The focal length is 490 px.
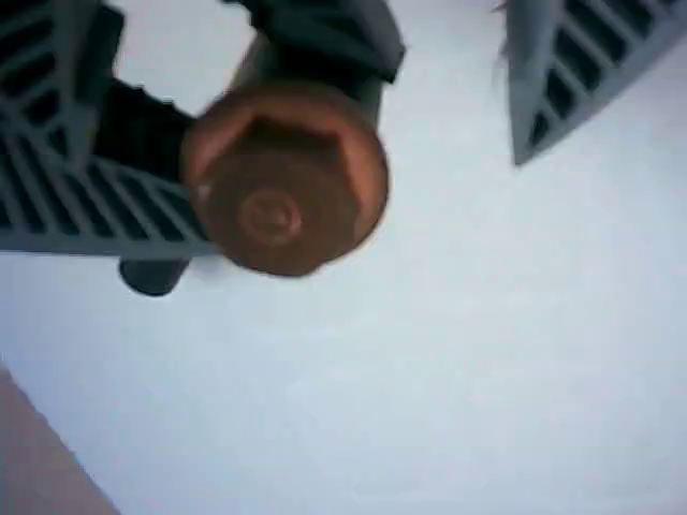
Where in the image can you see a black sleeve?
(323, 37)

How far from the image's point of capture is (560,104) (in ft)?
0.26

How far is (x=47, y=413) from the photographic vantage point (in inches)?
7.14

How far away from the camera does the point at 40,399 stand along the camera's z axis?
0.18 meters
